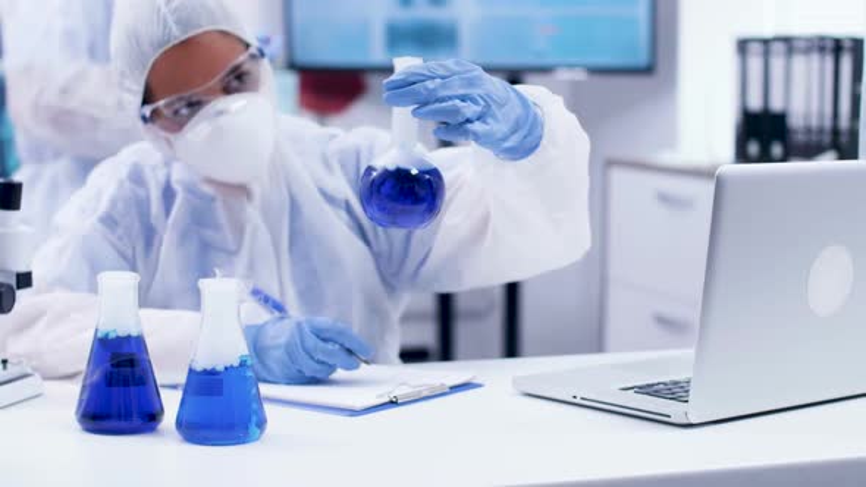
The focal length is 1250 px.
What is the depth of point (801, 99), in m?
2.957
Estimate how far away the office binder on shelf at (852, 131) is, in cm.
290.0
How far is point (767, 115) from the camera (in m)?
2.988
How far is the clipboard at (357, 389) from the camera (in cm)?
128.7
